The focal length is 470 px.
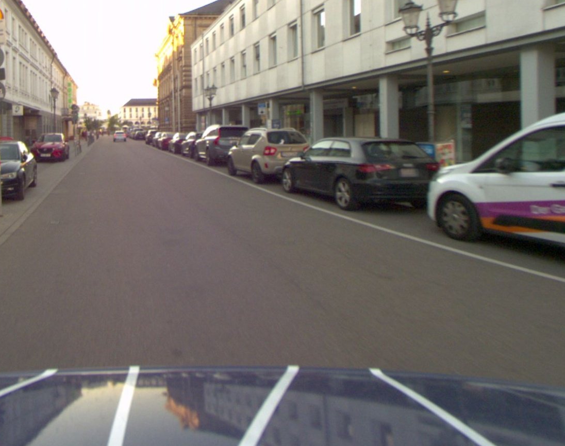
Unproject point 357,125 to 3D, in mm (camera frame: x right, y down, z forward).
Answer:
(3741, -5390, 27601)

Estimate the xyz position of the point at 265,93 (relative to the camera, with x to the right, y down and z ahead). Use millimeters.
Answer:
(-1159, -8340, 30862)

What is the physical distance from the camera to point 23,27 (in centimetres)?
3193

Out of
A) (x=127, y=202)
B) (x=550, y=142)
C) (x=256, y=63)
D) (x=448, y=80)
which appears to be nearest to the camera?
(x=550, y=142)

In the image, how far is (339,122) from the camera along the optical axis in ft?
100

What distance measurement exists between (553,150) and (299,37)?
20717 mm

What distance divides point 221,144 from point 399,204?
430 inches

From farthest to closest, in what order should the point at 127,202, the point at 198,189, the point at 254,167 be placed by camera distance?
the point at 254,167
the point at 198,189
the point at 127,202

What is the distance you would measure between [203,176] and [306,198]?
5.20m

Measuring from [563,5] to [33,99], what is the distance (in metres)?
37.2

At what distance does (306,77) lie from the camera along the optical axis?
2495cm

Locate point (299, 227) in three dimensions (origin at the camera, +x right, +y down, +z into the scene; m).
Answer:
(0.17, 0.06, 8.61)

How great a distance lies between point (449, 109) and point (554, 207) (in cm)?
1600

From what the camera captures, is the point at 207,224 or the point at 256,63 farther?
the point at 256,63

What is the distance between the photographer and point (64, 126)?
214 ft

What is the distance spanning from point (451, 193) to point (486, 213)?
1.72 feet

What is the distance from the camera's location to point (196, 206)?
10.2 meters

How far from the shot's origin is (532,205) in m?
6.55

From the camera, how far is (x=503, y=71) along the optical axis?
18.6 m

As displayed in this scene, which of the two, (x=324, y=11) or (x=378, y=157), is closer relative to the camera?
(x=378, y=157)

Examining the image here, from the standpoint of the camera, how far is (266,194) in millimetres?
12481

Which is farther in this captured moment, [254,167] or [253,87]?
[253,87]

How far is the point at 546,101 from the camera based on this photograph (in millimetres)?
13849
